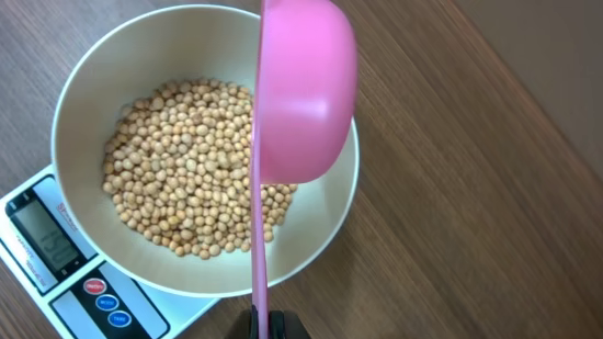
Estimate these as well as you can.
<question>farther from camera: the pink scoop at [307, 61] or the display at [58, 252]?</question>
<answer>the display</answer>
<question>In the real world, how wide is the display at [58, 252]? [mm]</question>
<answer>19 millimetres</answer>
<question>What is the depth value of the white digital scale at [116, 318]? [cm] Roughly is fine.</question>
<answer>25 centimetres</answer>
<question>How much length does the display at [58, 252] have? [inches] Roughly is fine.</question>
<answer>2 inches</answer>
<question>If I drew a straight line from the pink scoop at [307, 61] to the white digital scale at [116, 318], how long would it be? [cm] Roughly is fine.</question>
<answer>22 centimetres</answer>
